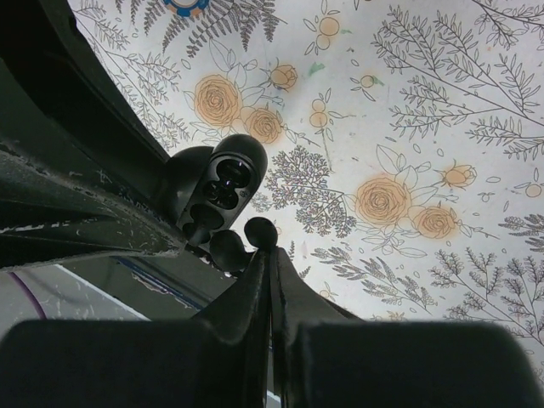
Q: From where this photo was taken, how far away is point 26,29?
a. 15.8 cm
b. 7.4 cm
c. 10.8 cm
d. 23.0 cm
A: c
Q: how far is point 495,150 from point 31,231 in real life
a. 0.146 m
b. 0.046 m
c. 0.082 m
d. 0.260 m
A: d
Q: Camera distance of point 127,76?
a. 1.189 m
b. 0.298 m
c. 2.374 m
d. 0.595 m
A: b
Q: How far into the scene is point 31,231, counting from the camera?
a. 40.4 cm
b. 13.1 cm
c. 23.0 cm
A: b
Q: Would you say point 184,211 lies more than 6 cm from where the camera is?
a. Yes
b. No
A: a
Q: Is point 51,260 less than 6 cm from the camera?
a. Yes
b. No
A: b
